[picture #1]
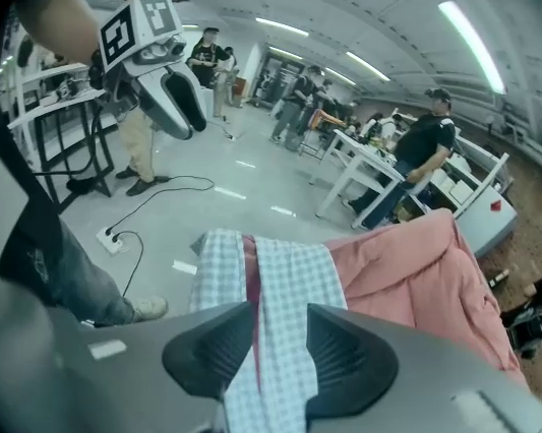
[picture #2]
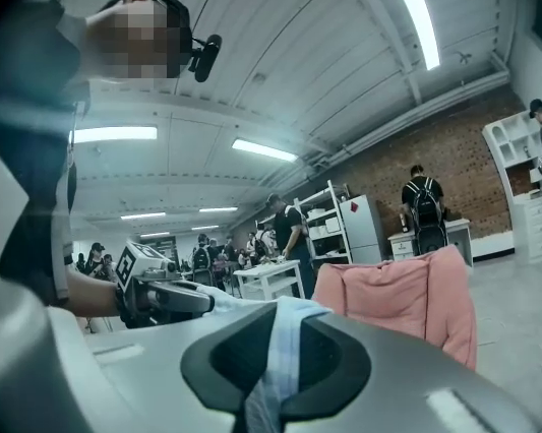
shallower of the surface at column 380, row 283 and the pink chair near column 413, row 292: pink chair near column 413, row 292
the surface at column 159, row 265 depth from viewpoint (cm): 23.9
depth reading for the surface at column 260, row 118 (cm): 207.0
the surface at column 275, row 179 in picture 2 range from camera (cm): 397.7
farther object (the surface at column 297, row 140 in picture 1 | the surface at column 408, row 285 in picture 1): surface at column 297, row 140 in picture 1
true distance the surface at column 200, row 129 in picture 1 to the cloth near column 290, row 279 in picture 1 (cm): 31.5
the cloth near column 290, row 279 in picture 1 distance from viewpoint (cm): 30.4
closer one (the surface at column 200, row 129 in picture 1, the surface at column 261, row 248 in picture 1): surface at column 200, row 129 in picture 1
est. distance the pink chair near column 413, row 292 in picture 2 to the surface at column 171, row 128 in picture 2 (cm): 293.1
